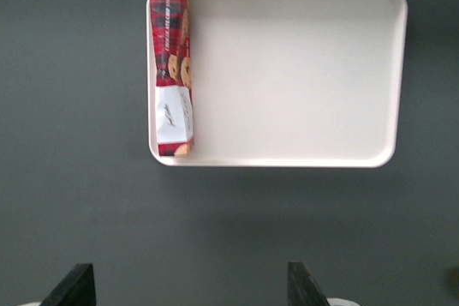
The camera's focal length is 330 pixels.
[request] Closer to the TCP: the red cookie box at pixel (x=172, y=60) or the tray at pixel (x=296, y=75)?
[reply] It's the red cookie box that's closer.
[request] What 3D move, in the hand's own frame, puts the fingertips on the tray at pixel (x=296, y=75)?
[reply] The fingertips will meet the tray at pixel (x=296, y=75) after a gripper-frame move of 0.137 m to the right, 0.116 m up and 0.345 m forward.
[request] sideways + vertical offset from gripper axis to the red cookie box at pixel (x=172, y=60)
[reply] Go 0.036 m to the left and 0.128 m up.
